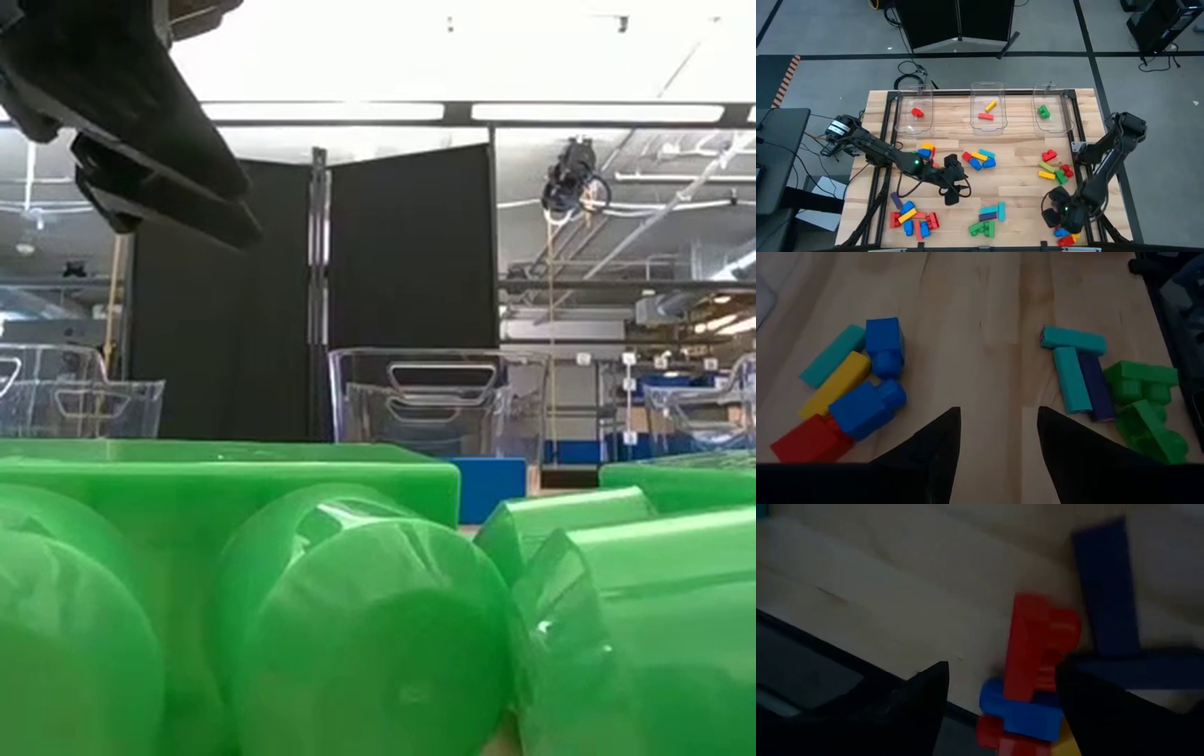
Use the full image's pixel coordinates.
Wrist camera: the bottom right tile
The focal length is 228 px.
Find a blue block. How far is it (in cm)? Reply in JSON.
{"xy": [1022, 713], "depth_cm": 15.7}
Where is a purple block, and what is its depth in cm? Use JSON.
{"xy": [1106, 587], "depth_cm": 12.2}
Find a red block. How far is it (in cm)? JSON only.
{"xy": [1037, 655], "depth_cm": 13.0}
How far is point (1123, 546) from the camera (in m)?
0.111
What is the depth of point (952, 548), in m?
0.146
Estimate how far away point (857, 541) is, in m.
0.160
